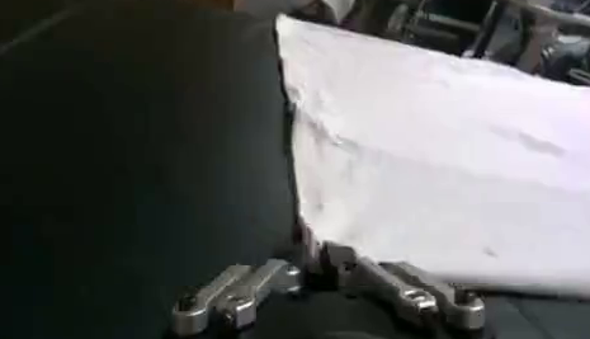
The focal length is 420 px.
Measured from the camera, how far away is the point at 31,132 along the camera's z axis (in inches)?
10.33

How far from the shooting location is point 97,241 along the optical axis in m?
0.212

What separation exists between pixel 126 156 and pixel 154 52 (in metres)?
0.165

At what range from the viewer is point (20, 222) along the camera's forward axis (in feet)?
0.687

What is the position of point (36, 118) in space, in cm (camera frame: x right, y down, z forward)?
(-17.2, -3.4, 27.5)

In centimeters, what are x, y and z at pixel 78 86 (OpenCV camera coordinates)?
(-16.7, -6.4, 31.8)

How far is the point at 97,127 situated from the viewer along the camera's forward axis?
283 millimetres

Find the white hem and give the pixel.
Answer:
(308, 234)

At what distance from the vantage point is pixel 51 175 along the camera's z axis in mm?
238

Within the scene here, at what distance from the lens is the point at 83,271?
198 mm

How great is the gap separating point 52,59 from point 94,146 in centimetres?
13.2

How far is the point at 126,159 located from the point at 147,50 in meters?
0.172

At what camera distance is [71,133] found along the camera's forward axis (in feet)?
0.887

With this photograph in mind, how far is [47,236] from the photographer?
8.15 inches

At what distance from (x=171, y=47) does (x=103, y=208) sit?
231mm
